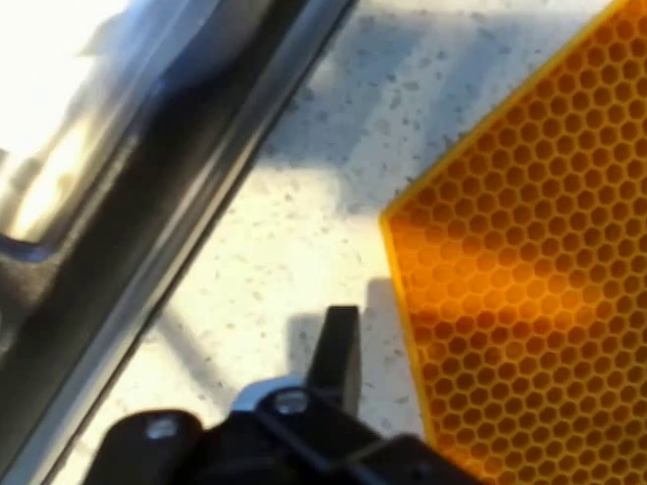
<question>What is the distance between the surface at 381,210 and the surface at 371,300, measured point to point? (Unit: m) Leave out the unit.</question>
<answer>0.024</answer>
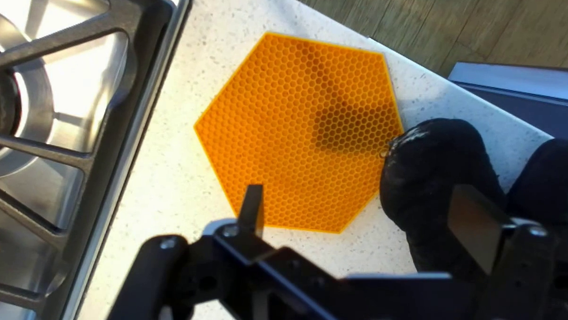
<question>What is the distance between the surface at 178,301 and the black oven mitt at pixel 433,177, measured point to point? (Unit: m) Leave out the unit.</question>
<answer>0.235</answer>
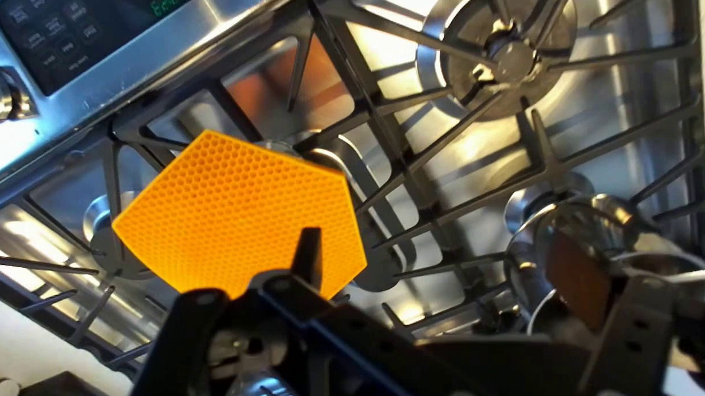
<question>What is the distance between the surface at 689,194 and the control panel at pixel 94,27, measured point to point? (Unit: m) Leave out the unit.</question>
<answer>0.633</answer>
